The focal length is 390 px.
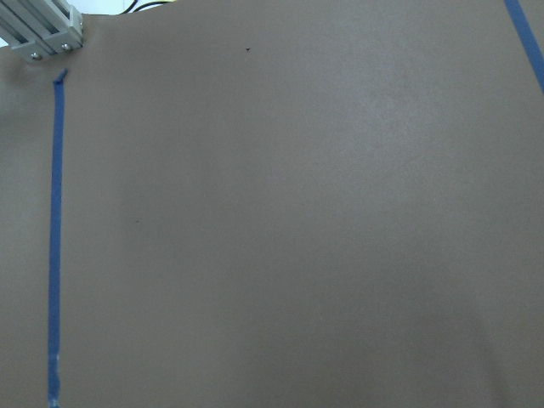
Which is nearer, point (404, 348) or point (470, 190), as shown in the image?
point (404, 348)

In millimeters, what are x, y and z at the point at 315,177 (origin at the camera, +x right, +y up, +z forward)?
(33, 19, 299)

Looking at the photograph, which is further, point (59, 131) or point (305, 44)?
point (59, 131)

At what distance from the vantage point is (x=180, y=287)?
293 millimetres

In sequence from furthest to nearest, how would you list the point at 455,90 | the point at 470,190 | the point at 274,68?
the point at 274,68 > the point at 455,90 > the point at 470,190

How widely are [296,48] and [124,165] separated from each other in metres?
0.178

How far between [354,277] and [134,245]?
0.171 metres

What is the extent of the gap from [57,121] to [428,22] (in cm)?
33.9

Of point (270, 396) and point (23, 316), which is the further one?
point (23, 316)

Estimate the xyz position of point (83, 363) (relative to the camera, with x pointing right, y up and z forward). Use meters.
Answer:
(-0.140, -0.118, 0.289)

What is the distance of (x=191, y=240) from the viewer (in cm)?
30.3

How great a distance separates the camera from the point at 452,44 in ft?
1.017

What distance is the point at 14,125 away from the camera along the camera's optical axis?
37.5cm

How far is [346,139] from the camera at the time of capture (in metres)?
0.303

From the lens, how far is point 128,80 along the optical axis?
14.32 inches

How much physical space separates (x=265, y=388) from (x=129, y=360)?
0.101 m

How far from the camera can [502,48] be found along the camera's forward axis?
0.987ft

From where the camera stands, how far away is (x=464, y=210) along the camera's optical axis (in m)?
0.271

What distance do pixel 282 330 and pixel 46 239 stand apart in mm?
213

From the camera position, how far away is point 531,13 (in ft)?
0.999

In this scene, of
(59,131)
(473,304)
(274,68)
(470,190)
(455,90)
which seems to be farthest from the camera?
(59,131)

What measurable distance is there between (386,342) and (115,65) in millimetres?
336

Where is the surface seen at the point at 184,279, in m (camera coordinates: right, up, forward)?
(-0.066, -0.057, 0.295)
